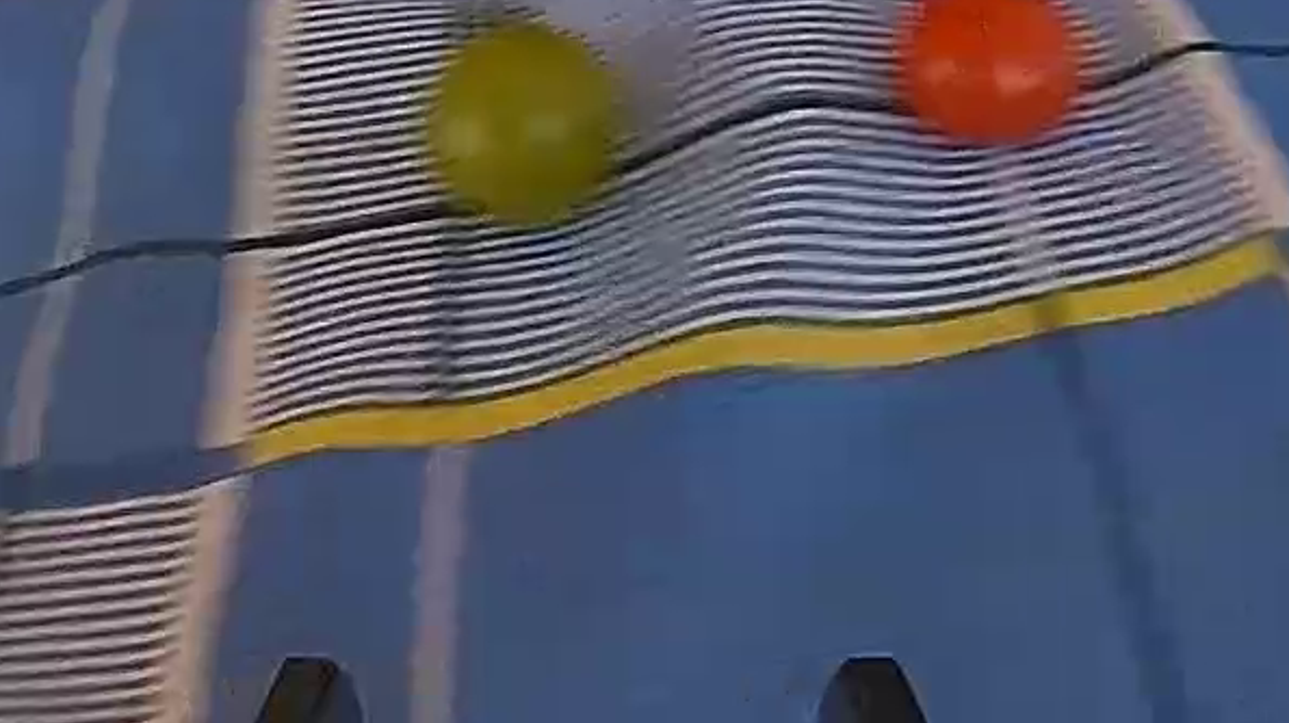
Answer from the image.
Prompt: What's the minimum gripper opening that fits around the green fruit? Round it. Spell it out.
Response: Three centimetres

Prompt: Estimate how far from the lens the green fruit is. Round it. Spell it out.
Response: Twenty-one centimetres

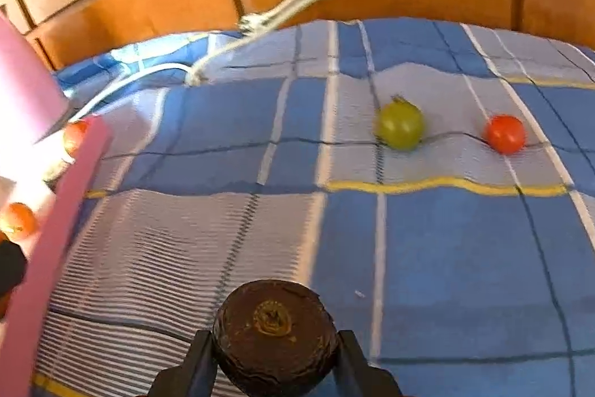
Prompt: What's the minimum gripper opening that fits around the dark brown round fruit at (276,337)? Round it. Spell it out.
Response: Four centimetres

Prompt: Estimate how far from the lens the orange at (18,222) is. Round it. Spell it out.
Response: Twenty-four centimetres

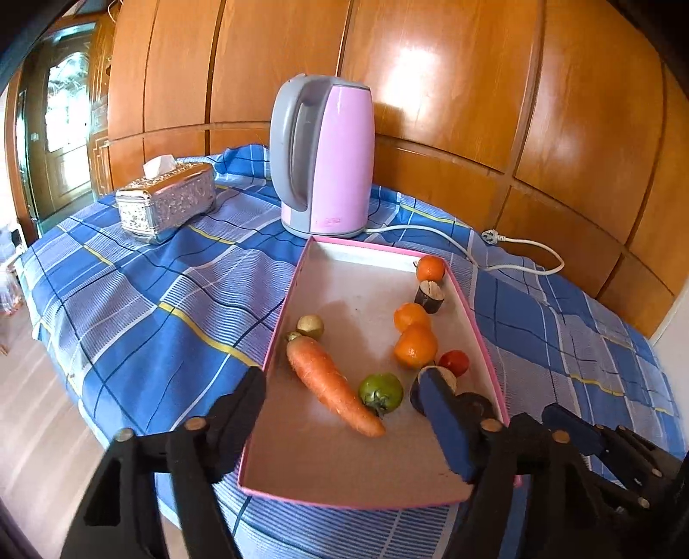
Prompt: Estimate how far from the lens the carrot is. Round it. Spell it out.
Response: Nineteen centimetres

